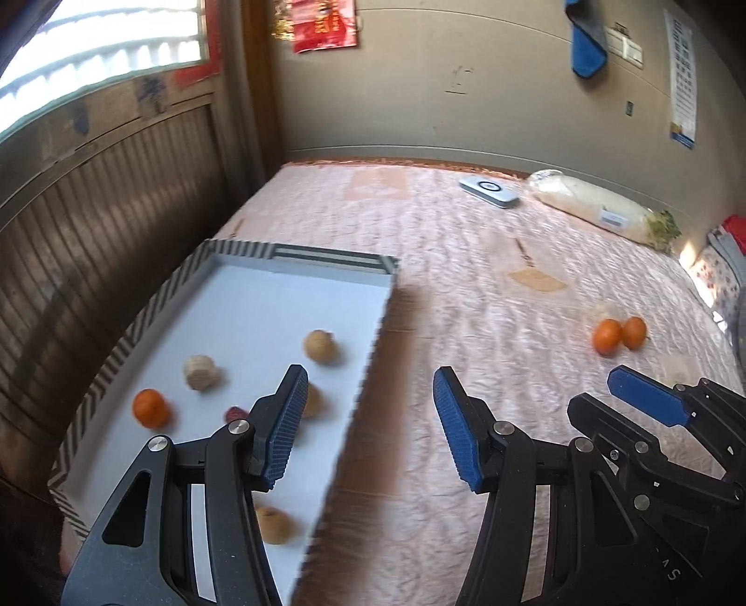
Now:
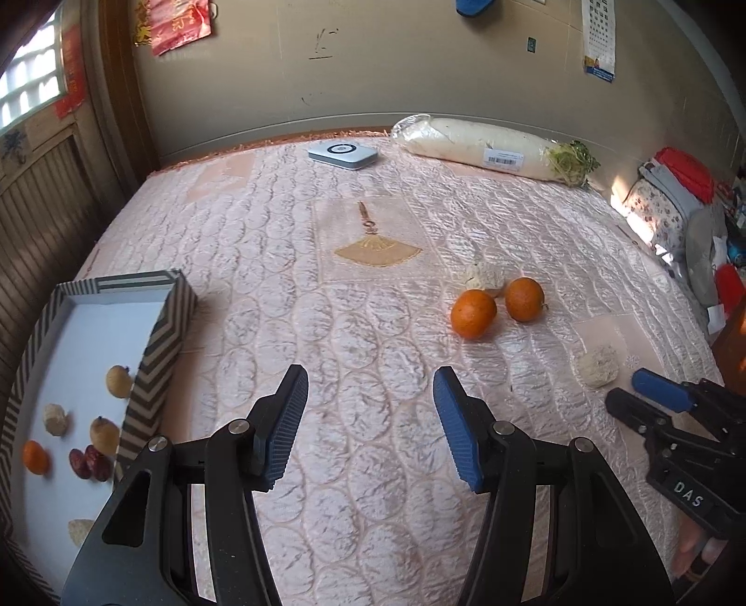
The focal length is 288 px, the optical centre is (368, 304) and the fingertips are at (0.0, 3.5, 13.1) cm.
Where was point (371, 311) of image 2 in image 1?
[542, 324]
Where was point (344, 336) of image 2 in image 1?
[527, 338]
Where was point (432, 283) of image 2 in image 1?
[576, 311]
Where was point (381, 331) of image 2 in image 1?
[550, 339]
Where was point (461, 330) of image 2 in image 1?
[600, 346]
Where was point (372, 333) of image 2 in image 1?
[545, 339]
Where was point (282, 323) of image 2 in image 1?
[480, 321]
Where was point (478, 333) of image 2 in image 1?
[608, 351]
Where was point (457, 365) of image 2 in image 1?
[597, 371]
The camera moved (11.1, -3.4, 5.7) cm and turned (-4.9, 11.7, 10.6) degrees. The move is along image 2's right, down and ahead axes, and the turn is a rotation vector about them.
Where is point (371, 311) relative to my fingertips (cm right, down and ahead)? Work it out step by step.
In image 1: (542, 324)
Lens distortion: too large to triangulate
Depth ~ 20.9 cm
Right of the camera = (x - centre x) * depth / focal length = (371 - 368) * 20.9 / 288 = 0.2 cm
Down from the camera = (y - centre y) * depth / focal length = (311 - 304) * 20.9 / 288 = 0.5 cm
Offset = (right, down, depth) - fingertips = (0.2, 0.5, 20.9) - (0.0, 3.5, 13.1) = (0.2, -3.0, 7.8) cm
Between the fingers? no
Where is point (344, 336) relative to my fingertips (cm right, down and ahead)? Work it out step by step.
In image 1: (527, 338)
Lens distortion: too large to triangulate
Depth ~ 19.5 cm
Right of the camera = (x - centre x) * depth / focal length = (344 - 368) * 19.5 / 288 = -1.6 cm
Down from the camera = (y - centre y) * depth / focal length = (336 - 304) * 19.5 / 288 = 2.2 cm
Offset = (right, down, depth) - fingertips = (-1.6, 2.2, 19.5) - (0.0, 3.5, 13.1) = (-1.6, -1.3, 6.4) cm
Between the fingers? no
